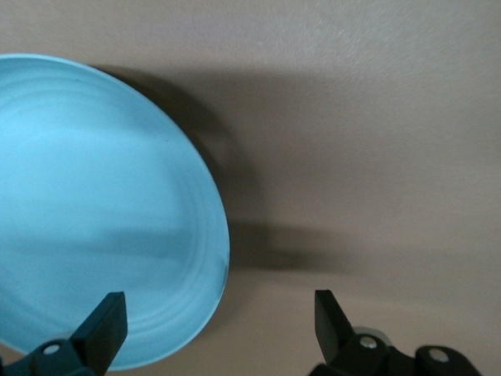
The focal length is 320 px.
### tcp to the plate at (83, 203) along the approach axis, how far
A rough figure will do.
around 42 mm

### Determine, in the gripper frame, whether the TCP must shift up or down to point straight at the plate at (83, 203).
up

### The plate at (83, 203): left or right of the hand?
left

